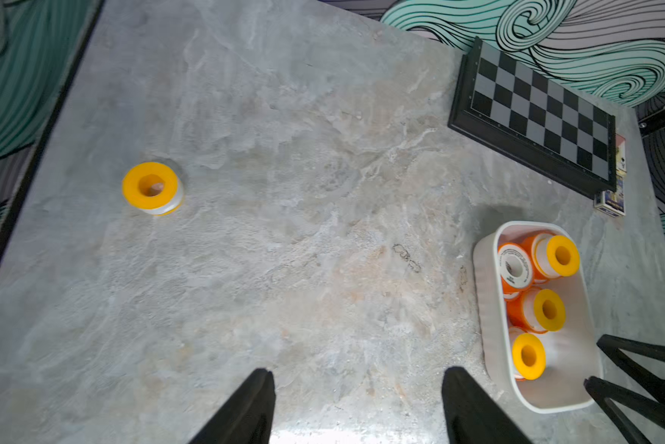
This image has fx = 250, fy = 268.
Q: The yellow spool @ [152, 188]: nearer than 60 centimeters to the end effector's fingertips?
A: yes
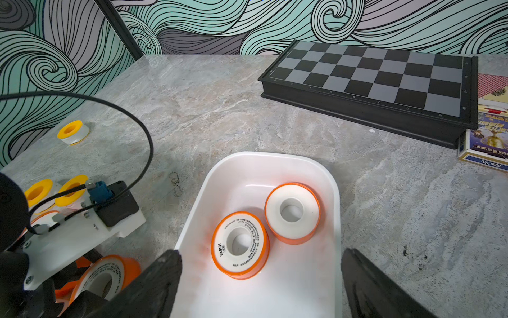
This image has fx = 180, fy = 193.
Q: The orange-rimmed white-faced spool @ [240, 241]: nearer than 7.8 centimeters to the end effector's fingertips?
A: no
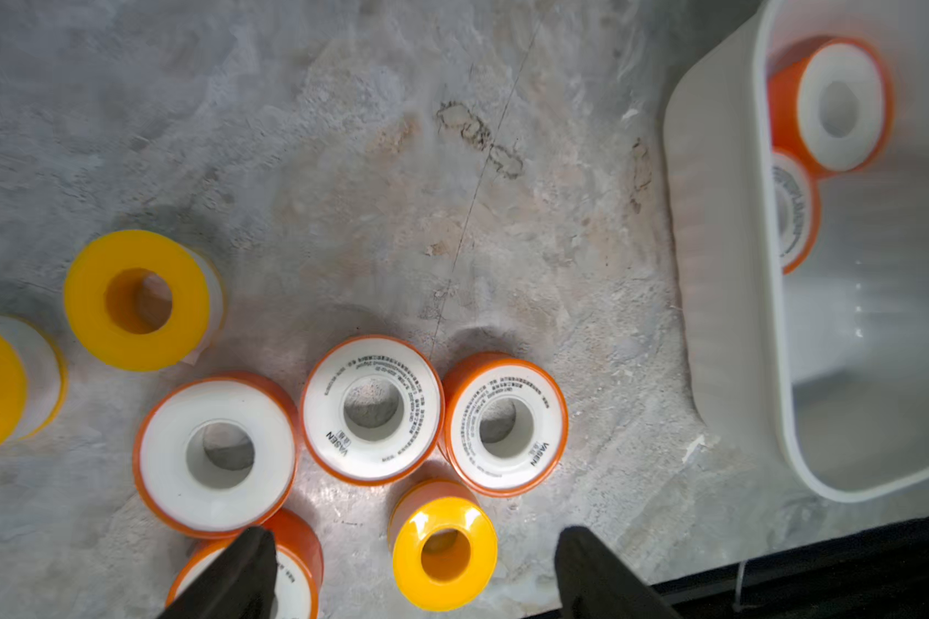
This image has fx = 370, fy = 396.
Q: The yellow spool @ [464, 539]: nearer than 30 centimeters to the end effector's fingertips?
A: yes
